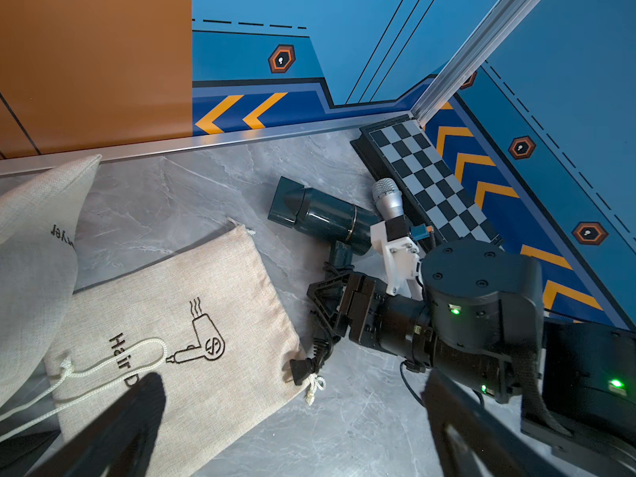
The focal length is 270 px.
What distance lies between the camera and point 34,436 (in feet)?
0.702

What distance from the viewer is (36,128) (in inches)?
11.82

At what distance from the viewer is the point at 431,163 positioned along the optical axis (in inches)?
22.31

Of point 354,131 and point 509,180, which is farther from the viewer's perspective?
point 509,180

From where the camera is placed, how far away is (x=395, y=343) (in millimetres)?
271

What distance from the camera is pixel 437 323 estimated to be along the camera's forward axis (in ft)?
0.679

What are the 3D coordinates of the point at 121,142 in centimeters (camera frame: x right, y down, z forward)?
(-29.7, -13.7, 37.8)

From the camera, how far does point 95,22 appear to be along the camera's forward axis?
0.249 meters

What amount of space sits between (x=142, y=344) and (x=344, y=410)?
0.825ft

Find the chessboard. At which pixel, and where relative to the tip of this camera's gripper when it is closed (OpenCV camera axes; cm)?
(429, 181), offset (22.4, -15.3, 44.6)

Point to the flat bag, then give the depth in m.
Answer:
(178, 322), 0.301 m

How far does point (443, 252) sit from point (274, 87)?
37.5cm

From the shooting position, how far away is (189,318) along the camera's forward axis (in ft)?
1.009

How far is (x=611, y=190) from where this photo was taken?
1.714 feet

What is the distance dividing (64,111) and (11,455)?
33.4cm

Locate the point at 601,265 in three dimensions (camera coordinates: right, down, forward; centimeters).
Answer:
(53.7, 4.8, 56.0)

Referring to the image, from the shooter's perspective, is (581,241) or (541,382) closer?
(541,382)

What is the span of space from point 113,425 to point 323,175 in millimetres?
455

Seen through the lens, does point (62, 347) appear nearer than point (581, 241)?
Yes
